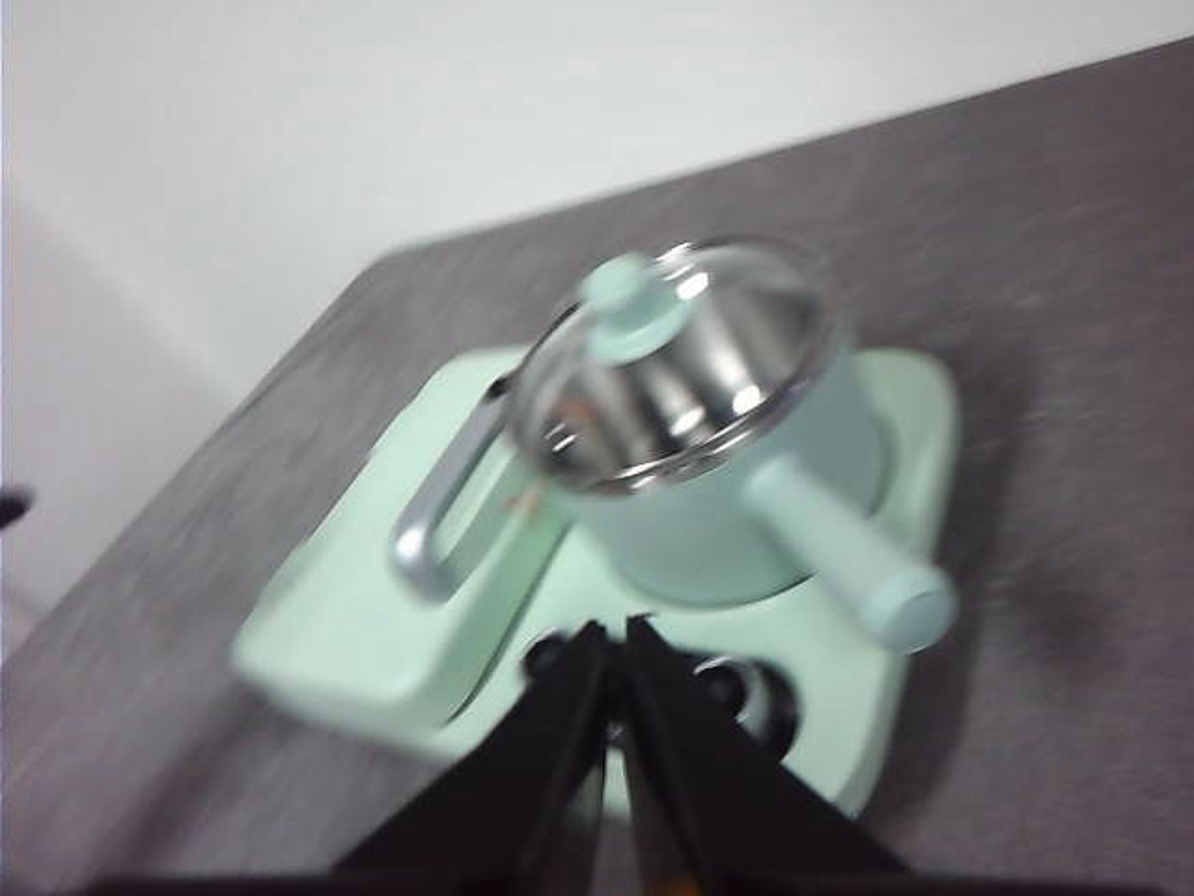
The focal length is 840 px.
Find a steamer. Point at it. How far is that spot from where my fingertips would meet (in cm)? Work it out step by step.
Where the fingertips would meet: at (618, 647), depth ≈ 12.3 cm
Steamer: at (747, 491), depth ≈ 32.1 cm
Forward = object depth − fingertip depth = 32.1 − 12.3 = 19.8 cm
Right of the fingertips ≈ 5.1 cm
Down from the fingertips ≈ -1.2 cm
Total distance = √(forward² + right² + down²) = √(19.8² + 5.1² + (-1.2)²) = 20.5 cm
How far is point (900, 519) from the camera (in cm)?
35.6
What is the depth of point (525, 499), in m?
0.438
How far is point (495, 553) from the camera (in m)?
0.419
